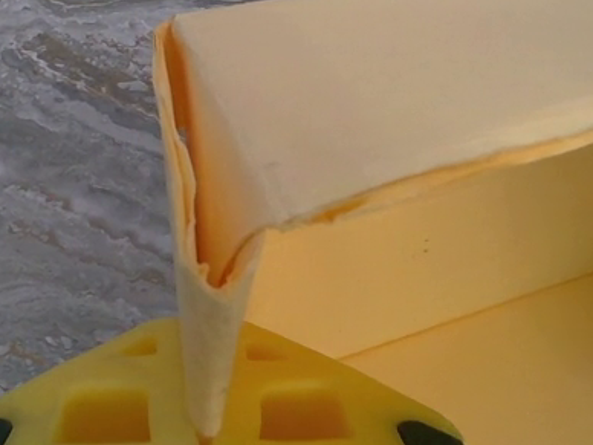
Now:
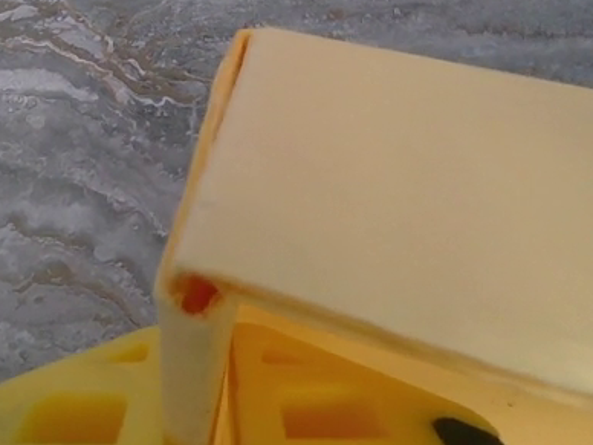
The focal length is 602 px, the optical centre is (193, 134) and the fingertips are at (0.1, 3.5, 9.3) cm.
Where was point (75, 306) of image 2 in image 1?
[167, 300]
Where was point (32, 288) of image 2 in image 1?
[139, 282]
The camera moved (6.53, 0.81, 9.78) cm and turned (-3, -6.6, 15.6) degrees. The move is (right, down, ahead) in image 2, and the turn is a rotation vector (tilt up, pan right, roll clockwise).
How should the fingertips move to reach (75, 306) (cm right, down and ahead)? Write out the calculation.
In image 1: (167, 300)
Lens distortion: small
Without the rotation = (167, 300) rotated by (3, 6.6, -15.6) degrees = (277, 259)
Shift in x = 277 - 75 = 202 px
Pixels from centre = 277 - 193 = 84 px
Depth = (focal length * move right - pixels from centre * move ahead) / shift = (602 * 6.53 - 84 * 9.78) / 202 = (3931.06 - 821.52) / 202 = 3109.54 / 202 = 15.4 cm
Right of the camera = (x - centre x) * depth / focal length = (75 - 193) * 15.4 / 602 = -3.0 cm
Down from the camera = (y - centre y) * depth / focal length = (306 - 134) * 15.4 / 602 = 4.4 cm
From the fingertips = (right, down, depth) - fingertips = (-3.0, 4.4, 15.4) - (0.1, 3.5, 9.3) = (-3.1, 0.9, 6.1) cm
Between the fingers? no
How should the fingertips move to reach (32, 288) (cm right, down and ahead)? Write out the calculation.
In image 1: (139, 282)
Lens distortion: small
Without the rotation = (139, 282) rotated by (3, 6.6, -15.6) degrees = (245, 249)
Shift in x = 245 - 32 = 213 px
Pixels from centre = 245 - 193 = 52 px
Depth = (focal length * move right - pixels from centre * move ahead) / shift = (602 * 6.53 - 52 * 9.78) / 213 = (3931.06 - 508.56) / 213 = 3422.5 / 213 = 16.1 cm
Right of the camera = (x - centre x) * depth / focal length = (32 - 193) * 16.1 / 602 = -4.3 cm
Down from the camera = (y - centre y) * depth / focal length = (288 - 134) * 16.1 / 602 = 4.1 cm
From the fingertips = (right, down, depth) - fingertips = (-4.3, 4.1, 16.1) - (0.1, 3.5, 9.3) = (-4.4, 0.6, 6.8) cm
Between the fingers? no
